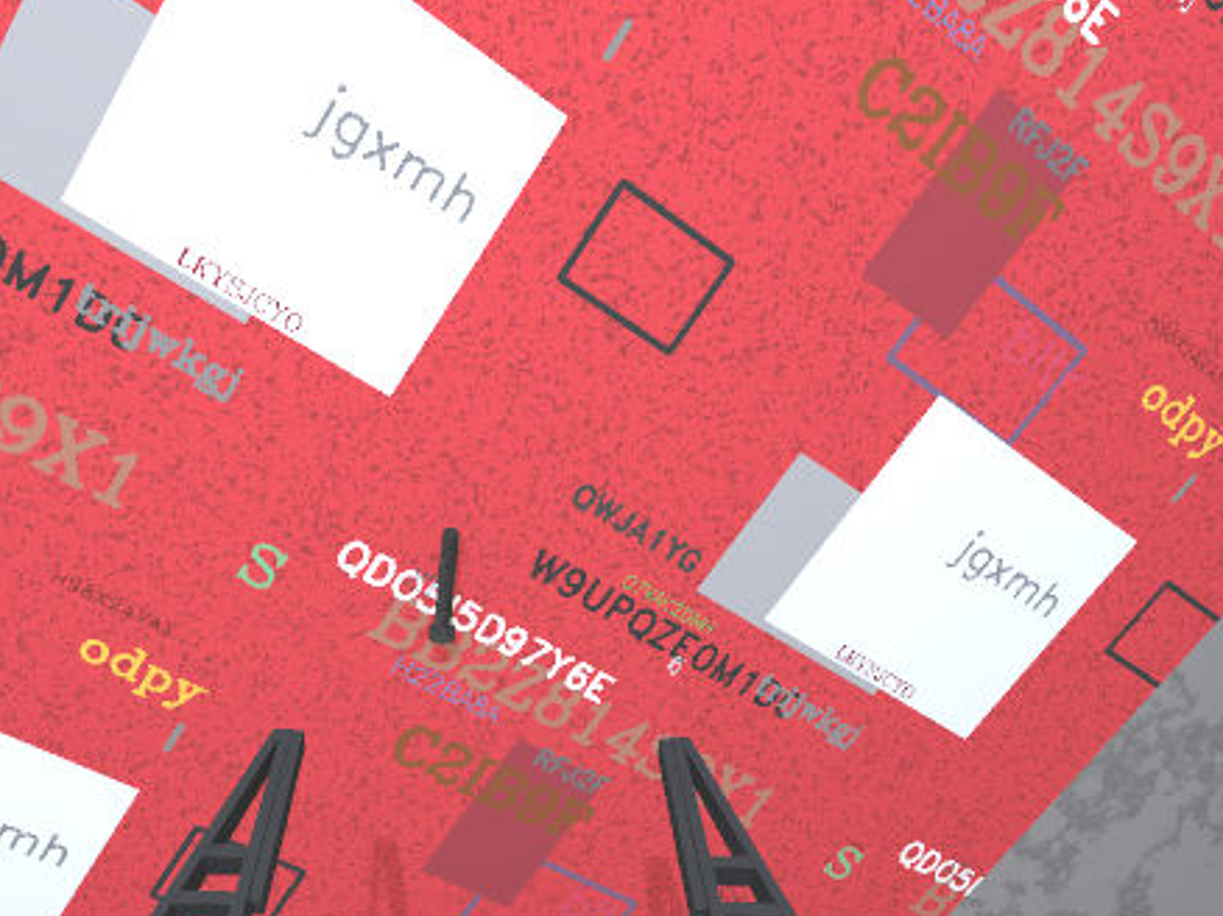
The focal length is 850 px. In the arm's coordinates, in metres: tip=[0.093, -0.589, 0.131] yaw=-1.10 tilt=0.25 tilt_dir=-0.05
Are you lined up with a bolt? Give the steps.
Bolt: at (445, 590)
Going straight down, the gripper lands at: (455, 596)
Offset right in the image ≈ -0.002 m
Offset up in the image ≈ 0.004 m
Image right, in the arm's axes = (cos(yaw), sin(yaw)) = (cos(-1.10), sin(-1.10)) = (0.454, -0.891)
Image up, in the arm's axes = (-sin(yaw), cos(yaw)) = (0.891, 0.454)
Move = offset right × image right + offset up × image up = -0.002 × (0.454, -0.891) + 0.004 × (0.891, 0.454) = (0.003, 0.004) m
Target = tip + move = (0.093, -0.589) + (0.003, 0.004) = (0.096, -0.585) m
Distance to move = √(0.003² + 0.004²) = 0.005 m
Lined up (within 0.02 m)? 0.005 < 0.02, so yes
